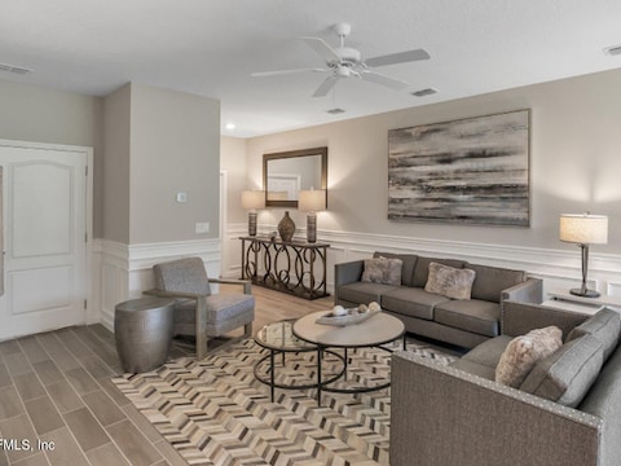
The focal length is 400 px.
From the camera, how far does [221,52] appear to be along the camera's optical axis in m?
3.31

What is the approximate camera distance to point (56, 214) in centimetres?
466

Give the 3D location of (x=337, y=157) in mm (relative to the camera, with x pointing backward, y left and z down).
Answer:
(-5991, -412, -1133)

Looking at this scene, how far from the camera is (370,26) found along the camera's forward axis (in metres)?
2.70

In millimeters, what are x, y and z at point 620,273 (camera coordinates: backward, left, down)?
(-3360, -2781, 366)

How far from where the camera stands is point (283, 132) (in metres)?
6.90

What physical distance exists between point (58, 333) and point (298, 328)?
3.02 meters

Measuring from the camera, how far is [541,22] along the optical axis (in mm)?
2544

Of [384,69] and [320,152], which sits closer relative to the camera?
[384,69]

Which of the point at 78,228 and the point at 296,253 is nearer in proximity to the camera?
the point at 78,228

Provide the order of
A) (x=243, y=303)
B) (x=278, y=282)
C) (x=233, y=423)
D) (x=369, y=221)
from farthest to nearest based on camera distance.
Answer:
(x=278, y=282), (x=369, y=221), (x=243, y=303), (x=233, y=423)

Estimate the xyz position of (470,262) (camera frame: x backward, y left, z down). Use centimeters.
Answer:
(-444, -183, 33)

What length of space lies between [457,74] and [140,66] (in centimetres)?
288

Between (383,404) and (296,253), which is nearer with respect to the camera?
(383,404)

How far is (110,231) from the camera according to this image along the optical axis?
15.4 ft

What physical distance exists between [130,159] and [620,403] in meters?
4.34

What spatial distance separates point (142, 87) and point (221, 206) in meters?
3.34

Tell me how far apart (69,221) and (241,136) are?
11.4 ft

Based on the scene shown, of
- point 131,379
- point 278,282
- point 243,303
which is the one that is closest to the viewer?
point 131,379

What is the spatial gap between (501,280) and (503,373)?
7.55 feet

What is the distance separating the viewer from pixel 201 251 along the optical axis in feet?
15.8

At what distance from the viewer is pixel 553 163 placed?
149 inches

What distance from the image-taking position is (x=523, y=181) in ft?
13.0
